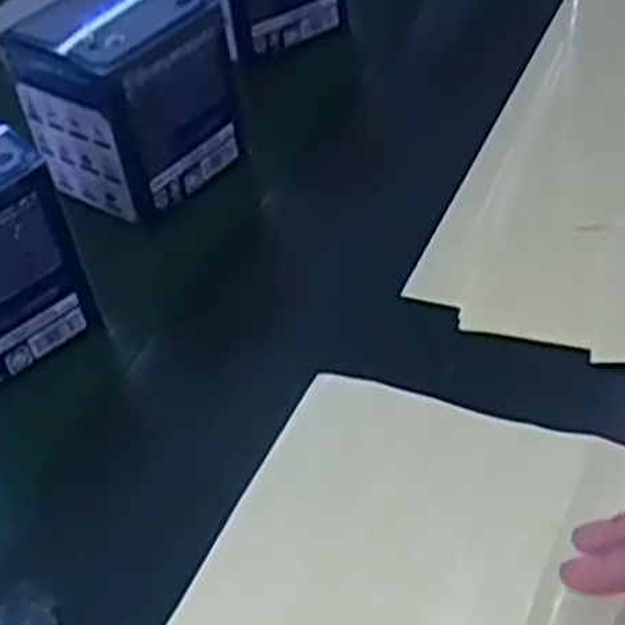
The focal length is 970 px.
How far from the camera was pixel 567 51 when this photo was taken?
568 millimetres

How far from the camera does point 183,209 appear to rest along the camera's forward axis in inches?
20.17

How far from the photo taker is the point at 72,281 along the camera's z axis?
1.401 ft

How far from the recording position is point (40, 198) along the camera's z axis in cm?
39.5

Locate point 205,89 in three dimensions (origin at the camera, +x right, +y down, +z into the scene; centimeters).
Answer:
(-5.4, -11.2, 49.1)

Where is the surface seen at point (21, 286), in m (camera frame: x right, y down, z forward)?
(-0.123, -0.011, 0.409)

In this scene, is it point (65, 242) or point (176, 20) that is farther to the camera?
point (176, 20)

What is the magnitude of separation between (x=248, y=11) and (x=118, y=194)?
16.2 cm

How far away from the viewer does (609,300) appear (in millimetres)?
469

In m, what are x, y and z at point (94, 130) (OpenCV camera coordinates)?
(-0.104, -0.086, 0.465)

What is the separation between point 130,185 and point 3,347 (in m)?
0.113

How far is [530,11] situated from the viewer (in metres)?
0.684

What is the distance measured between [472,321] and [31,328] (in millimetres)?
232

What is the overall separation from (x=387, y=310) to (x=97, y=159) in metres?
0.167

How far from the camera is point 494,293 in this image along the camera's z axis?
0.505m

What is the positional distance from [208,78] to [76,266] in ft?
0.419

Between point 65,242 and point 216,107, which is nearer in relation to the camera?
point 65,242

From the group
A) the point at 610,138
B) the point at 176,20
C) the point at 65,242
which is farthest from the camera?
the point at 610,138

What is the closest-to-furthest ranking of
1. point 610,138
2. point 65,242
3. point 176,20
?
point 65,242 → point 176,20 → point 610,138

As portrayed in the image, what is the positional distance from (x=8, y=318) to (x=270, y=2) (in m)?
0.275

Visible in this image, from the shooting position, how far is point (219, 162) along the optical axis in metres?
0.517

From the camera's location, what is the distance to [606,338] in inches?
18.91

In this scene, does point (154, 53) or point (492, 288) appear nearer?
point (154, 53)
